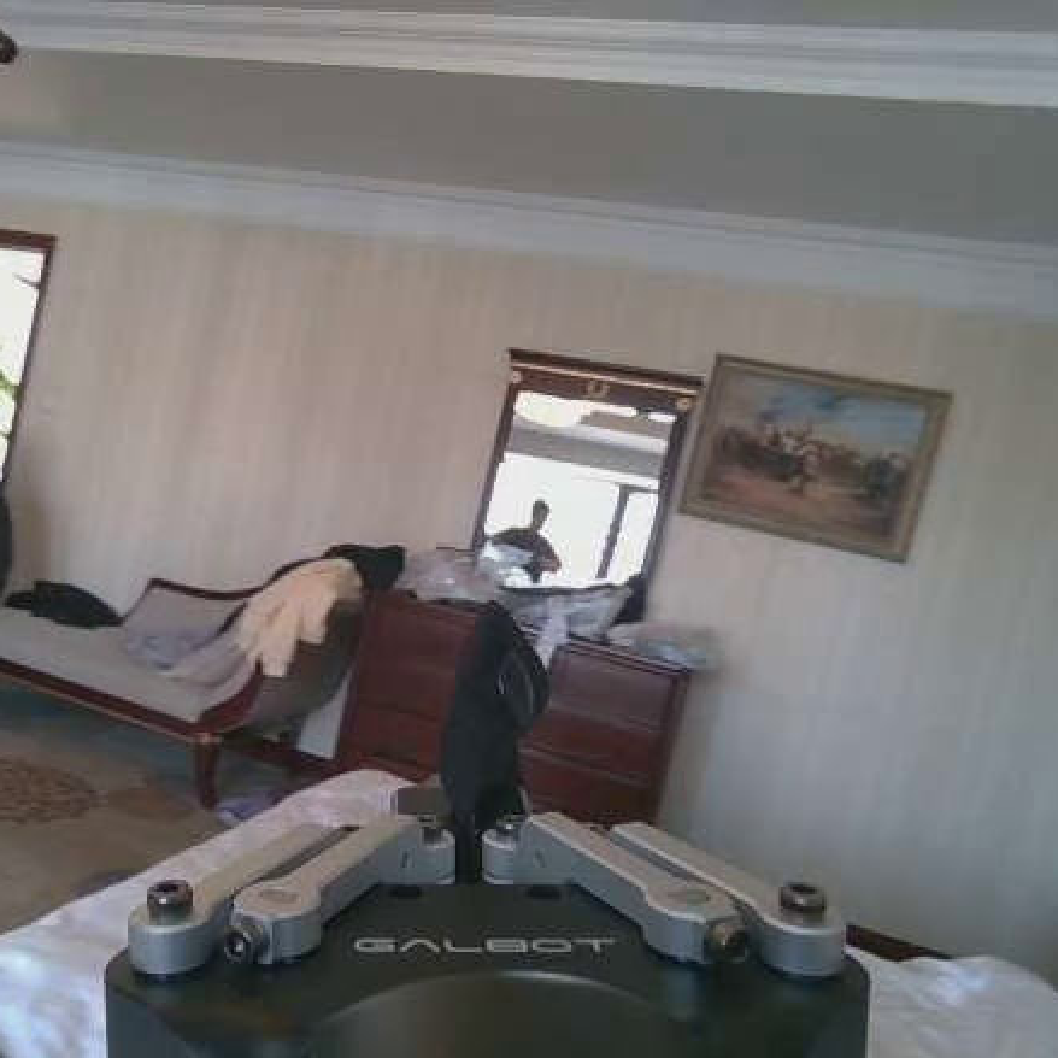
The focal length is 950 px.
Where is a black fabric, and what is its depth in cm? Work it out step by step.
Location: (66, 603)
Edges: (21, 590), (120, 621)
Size in the image = sqrt((120 - 21)^2 + (621 - 590)^2) = 104 px
Real size ≈ 46.3 cm
Distance = focal length * real size / size in the image = 950 * 46.3 / 104 = 422.9 cm
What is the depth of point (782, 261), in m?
3.48
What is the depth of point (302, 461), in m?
4.12
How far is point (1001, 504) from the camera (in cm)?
323.9
